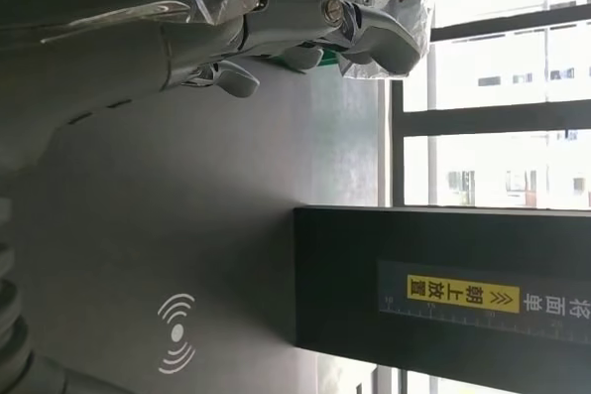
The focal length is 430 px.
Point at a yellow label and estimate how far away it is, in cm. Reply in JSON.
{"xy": [493, 297], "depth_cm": 34.6}
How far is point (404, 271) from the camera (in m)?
0.385
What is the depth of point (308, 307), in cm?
43.6
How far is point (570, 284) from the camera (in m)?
0.319
